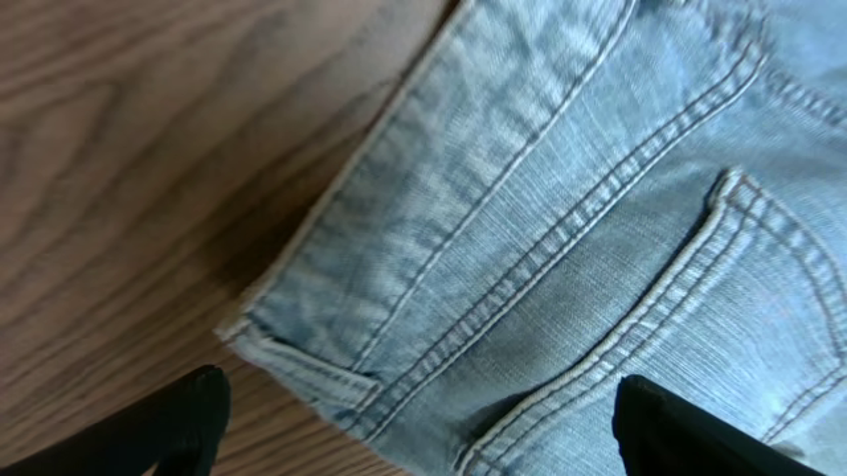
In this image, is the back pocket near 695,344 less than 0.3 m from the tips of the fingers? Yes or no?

Yes

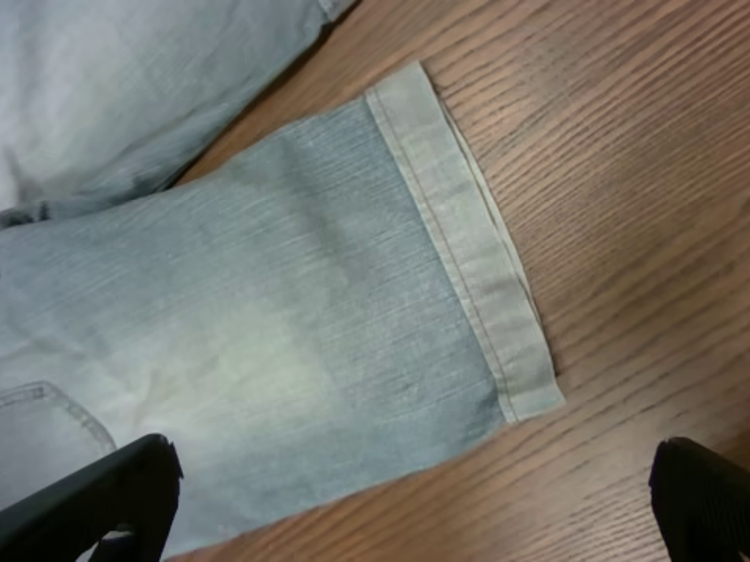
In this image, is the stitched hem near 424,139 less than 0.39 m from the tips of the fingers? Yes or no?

Yes

